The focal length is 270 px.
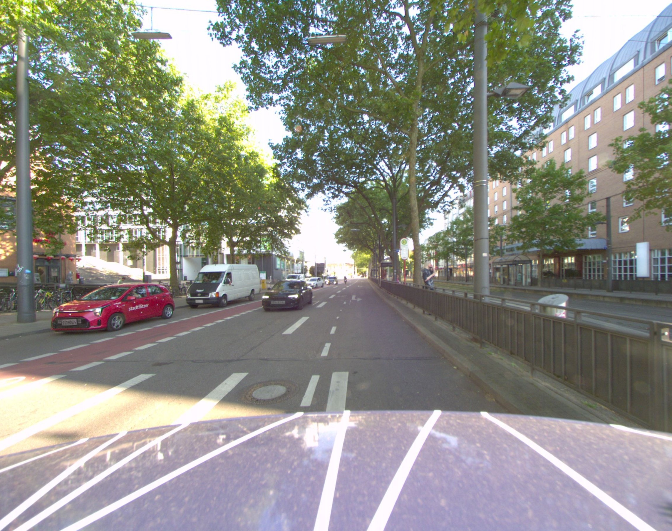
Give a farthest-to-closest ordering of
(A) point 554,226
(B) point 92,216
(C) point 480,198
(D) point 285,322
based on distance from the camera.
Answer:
(B) point 92,216 > (A) point 554,226 > (D) point 285,322 > (C) point 480,198

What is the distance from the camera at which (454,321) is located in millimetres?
5942

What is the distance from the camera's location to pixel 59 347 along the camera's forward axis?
7.26 m

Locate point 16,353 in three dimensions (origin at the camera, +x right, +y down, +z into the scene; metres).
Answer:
(-7.85, 2.18, 6.84)

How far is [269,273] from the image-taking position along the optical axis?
6001 cm

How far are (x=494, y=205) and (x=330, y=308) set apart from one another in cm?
5662

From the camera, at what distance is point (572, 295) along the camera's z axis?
53.0ft

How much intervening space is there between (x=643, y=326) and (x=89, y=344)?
1646 centimetres

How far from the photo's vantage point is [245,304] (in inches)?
683

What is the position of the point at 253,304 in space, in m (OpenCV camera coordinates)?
(-5.16, 2.49, 16.93)

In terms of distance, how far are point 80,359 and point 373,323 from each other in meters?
7.54

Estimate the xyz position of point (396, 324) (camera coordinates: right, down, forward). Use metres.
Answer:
(2.00, 1.95, 8.59)

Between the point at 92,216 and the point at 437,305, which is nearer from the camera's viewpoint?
the point at 437,305

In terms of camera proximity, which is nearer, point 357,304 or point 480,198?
point 480,198

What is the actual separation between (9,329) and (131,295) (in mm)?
3588

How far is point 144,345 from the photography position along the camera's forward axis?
7.20 m

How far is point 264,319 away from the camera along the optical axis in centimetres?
1073

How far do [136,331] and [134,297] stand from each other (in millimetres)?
1407

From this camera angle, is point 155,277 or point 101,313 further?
point 155,277

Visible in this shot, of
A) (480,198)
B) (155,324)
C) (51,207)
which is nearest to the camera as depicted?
(480,198)

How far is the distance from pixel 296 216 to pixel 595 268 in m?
38.1

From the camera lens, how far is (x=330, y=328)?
8483mm

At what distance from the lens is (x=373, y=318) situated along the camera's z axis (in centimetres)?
1002
